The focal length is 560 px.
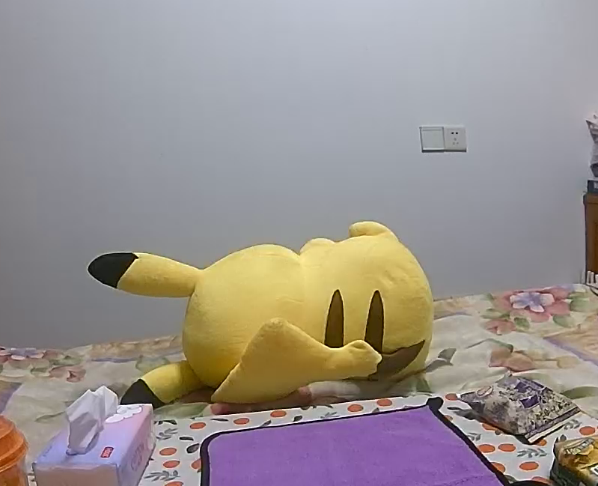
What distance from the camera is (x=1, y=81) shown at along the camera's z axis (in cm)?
174.8

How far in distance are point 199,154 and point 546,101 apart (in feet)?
4.34

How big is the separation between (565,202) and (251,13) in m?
1.36

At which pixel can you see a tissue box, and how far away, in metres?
(99, 460), 0.474 metres

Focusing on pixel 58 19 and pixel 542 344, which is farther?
pixel 58 19

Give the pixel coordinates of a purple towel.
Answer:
[345,475]

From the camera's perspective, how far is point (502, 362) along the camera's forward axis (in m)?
0.90

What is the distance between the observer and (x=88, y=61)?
178.6 cm

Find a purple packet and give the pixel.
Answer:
[522, 404]

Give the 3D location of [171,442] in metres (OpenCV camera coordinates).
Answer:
(-0.157, 0.242, 0.642)

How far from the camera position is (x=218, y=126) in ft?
6.12

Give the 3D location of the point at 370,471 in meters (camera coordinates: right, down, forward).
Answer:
(0.076, 0.230, 0.533)

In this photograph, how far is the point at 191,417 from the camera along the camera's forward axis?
0.71m

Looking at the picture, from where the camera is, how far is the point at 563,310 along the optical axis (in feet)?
3.73

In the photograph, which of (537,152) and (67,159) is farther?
(537,152)

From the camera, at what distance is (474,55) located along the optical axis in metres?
1.95

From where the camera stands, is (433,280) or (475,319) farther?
(433,280)

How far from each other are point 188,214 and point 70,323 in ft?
1.87

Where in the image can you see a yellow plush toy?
(297, 322)

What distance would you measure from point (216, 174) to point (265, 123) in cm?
24.0

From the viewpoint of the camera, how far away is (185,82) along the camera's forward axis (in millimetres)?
1837
